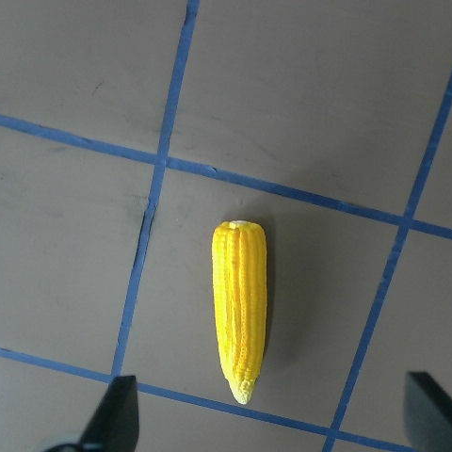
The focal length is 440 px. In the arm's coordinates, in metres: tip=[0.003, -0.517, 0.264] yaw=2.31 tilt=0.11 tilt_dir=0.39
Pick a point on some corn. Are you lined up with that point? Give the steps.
Corn: at (237, 240)
Going straight down, the gripper lands at: (256, 239)
Offset right in the picture ≈ -0.017 m
Offset up in the picture ≈ 0.001 m
Picture right, in the arm's axes = (cos(yaw), sin(yaw)) = (cos(2.31), sin(2.31)) = (-0.674, 0.739)
Picture up, in the arm's axes = (-sin(yaw), cos(yaw)) = (-0.739, -0.674)
Move = offset right × picture right + offset up × picture up = -0.017 × (-0.674, 0.739) + 0.001 × (-0.739, -0.674) = (0.011, -0.013) m
New position = tip + move = (0.003, -0.517) + (0.011, -0.013) = (0.014, -0.530) m
Distance to move = √(0.011² + (-0.013)²) = 0.017 m
Lined up (within 0.02 m)? 0.017 < 0.02, so yes
